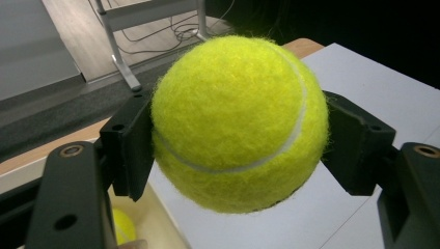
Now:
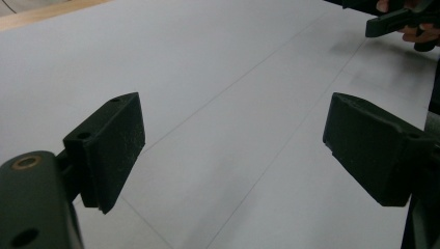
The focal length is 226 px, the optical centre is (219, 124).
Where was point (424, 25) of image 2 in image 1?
out of view
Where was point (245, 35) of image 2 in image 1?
hidden
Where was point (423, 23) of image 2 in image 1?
out of view
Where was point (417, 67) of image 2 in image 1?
out of view
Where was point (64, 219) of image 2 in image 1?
on the gripper
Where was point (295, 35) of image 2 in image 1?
hidden
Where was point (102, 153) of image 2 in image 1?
on the gripper
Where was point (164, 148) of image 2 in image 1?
out of view
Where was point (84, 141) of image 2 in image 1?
on the gripper
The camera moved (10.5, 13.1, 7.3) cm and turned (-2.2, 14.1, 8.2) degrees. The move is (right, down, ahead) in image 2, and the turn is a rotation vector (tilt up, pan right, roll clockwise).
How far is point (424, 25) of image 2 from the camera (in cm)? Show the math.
Match in image 1: out of view, so can't triangulate
Depth by eye ≈ 26.4 cm
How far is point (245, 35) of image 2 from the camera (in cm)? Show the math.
Match in image 1: hidden, so can't triangulate
Depth by eye ≈ 35.5 cm
